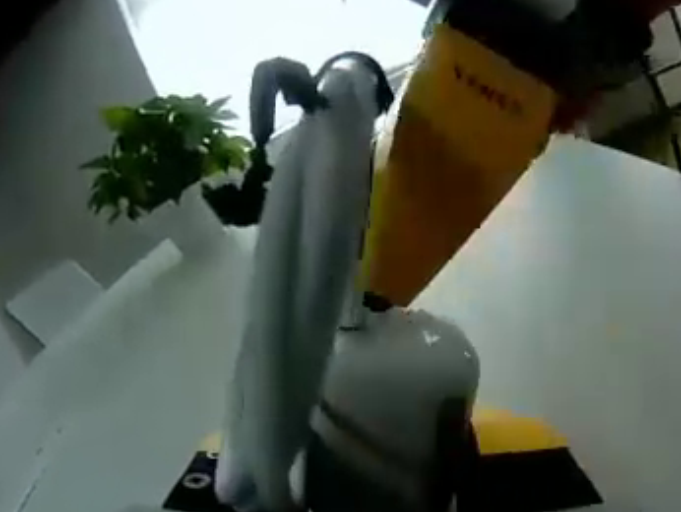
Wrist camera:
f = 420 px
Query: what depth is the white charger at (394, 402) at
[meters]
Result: The depth of the white charger at (394, 402) is 0.083 meters.
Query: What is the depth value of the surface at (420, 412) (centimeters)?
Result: The z-distance from the camera to the surface at (420, 412) is 8.2 centimeters.
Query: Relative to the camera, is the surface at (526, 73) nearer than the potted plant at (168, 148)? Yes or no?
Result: yes
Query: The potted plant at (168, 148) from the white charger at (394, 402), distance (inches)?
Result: The white charger at (394, 402) lies at a distance from the potted plant at (168, 148) of about 29.8 inches.
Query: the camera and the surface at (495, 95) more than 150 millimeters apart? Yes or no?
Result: no
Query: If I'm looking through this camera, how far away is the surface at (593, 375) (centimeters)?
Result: The surface at (593, 375) sits 13.6 centimeters from the camera.
